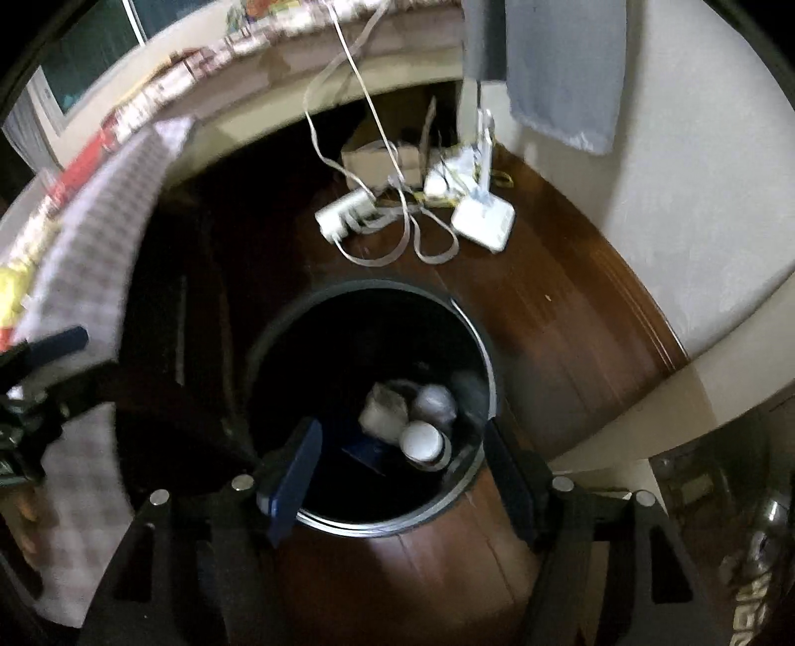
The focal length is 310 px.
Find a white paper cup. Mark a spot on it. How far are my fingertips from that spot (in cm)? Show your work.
Where the fingertips would meet: pixel (403, 428), depth: about 12.9 cm
White paper cup: pixel (423, 441), depth: about 37.4 cm
Forward = object depth - fingertip depth = 37.4 - 12.9 = 24.5 cm
Right of the fingertips: about 2.7 cm
Down from the fingertips: about 8.7 cm
Total distance = sqrt(forward^2 + right^2 + down^2) = sqrt(24.5^2 + 2.7^2 + 8.7^2) = 26.1 cm
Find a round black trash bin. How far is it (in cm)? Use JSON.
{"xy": [477, 358], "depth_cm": 26.3}
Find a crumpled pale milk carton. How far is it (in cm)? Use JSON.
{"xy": [385, 410], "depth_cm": 42.0}
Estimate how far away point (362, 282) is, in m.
0.302
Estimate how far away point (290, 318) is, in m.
0.296
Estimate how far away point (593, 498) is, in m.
0.066
